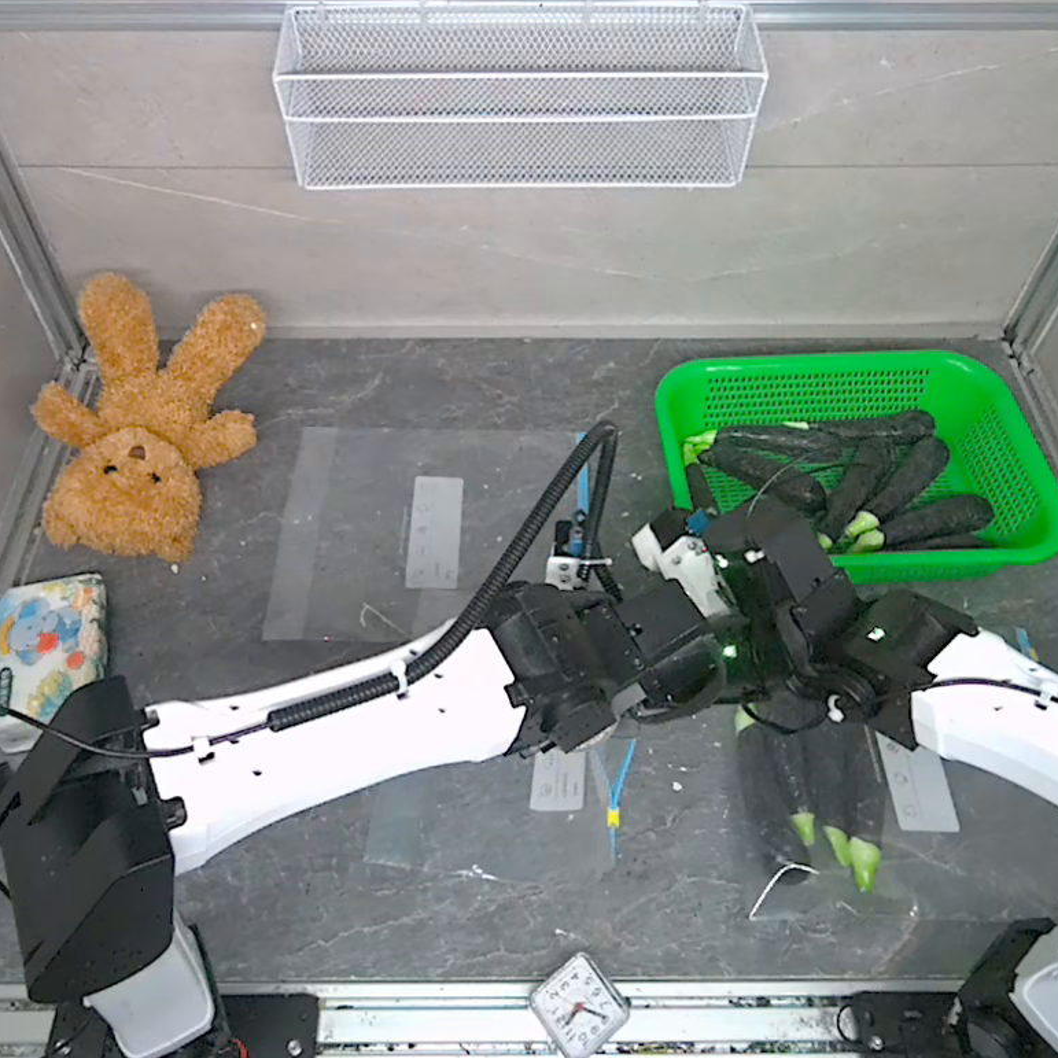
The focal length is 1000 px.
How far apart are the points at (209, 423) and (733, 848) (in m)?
0.66
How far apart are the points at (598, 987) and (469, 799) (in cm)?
18.2
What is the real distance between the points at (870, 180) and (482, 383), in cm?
49.1
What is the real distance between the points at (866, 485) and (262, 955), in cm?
72.3
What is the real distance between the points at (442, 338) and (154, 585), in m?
0.44
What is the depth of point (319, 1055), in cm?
76.1
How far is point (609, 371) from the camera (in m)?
1.20
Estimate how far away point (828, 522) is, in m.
1.02
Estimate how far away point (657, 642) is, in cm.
58.1
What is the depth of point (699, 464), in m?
1.08
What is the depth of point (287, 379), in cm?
119.2
